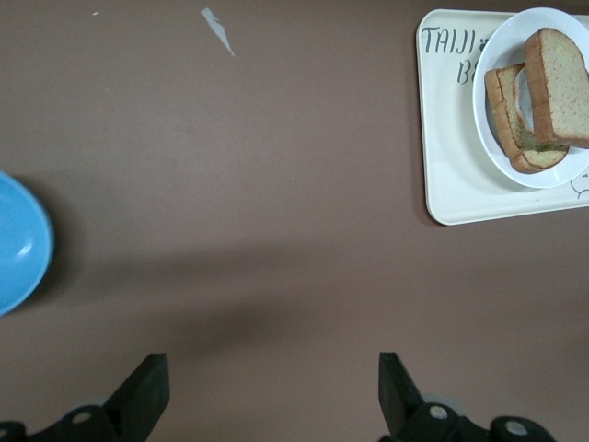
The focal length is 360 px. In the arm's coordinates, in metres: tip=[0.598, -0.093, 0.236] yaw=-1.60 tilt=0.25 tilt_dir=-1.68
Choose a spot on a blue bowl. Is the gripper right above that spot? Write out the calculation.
Blue bowl: pixel (25, 225)
Where the gripper would land: (234, 260)
Offset right in the picture ~ -0.191 m
Offset up in the picture ~ 0.049 m
Picture right, in the arm's axes = (cos(yaw), sin(yaw)) = (cos(-1.60), sin(-1.60)) = (-0.029, -1.000)
Picture up, in the arm's axes = (-sin(yaw), cos(yaw)) = (1.000, -0.029)
Move = offset right * picture right + offset up * picture up = -0.191 * (-0.029, -1.000) + 0.049 * (1.000, -0.029) = (0.055, 0.190) m
Target = tip + move = (0.598, -0.093) + (0.055, 0.190) = (0.653, 0.097) m
Distance to move = sqrt(0.055**2 + 0.190**2) = 0.198 m
Lined up (within 0.02 m)? 0.198 >= 0.02, so no
